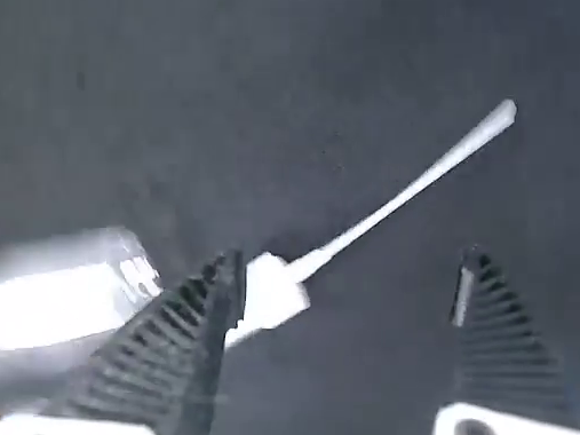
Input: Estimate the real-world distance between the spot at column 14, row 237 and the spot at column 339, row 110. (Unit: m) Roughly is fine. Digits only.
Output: 0.14
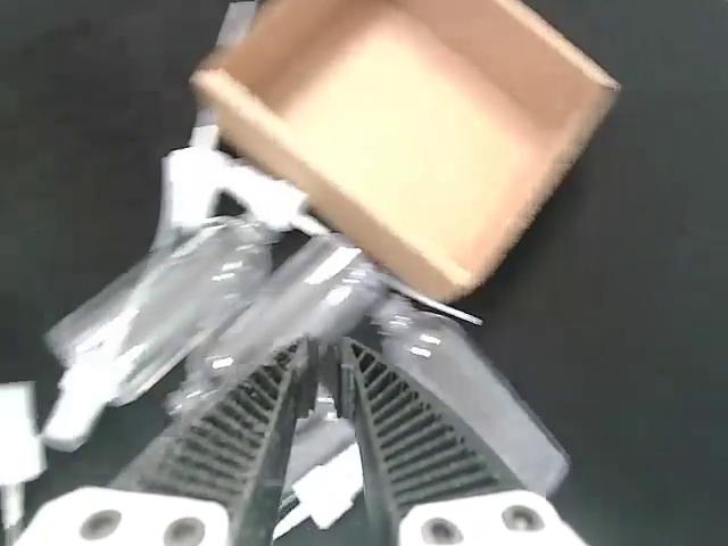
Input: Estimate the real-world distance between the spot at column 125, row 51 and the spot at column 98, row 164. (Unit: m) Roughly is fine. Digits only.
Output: 0.07
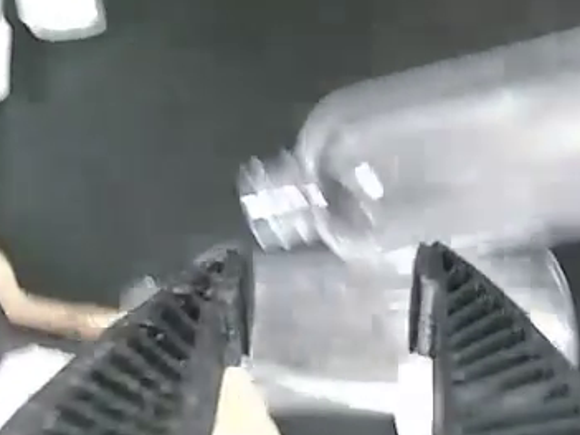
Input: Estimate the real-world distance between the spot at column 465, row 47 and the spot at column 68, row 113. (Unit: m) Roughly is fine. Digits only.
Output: 0.10
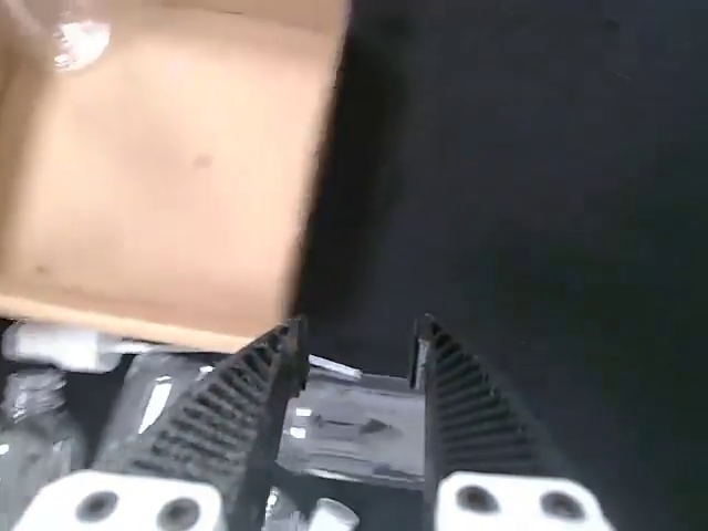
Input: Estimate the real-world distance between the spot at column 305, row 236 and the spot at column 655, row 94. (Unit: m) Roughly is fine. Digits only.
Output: 0.17
